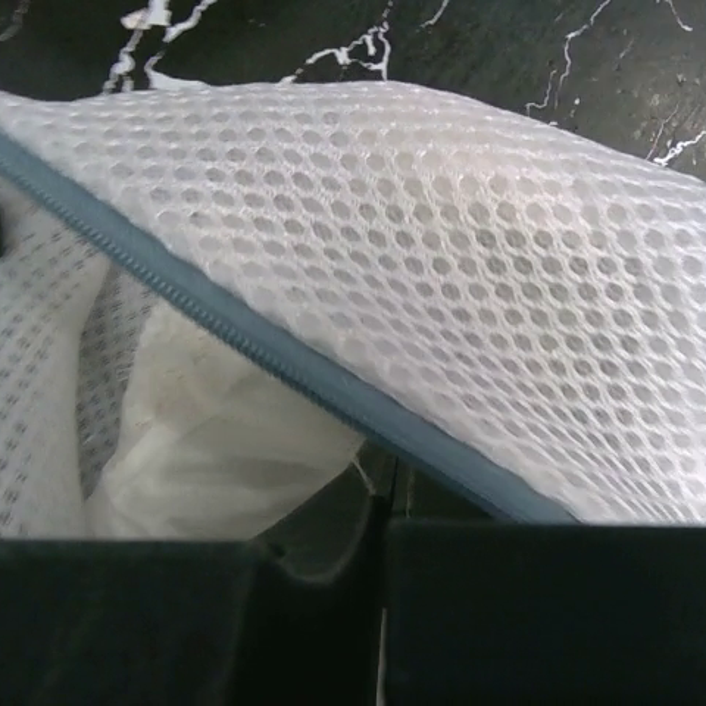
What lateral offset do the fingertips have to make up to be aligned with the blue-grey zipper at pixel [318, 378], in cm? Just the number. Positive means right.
-1

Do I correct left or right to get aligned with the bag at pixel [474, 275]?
right

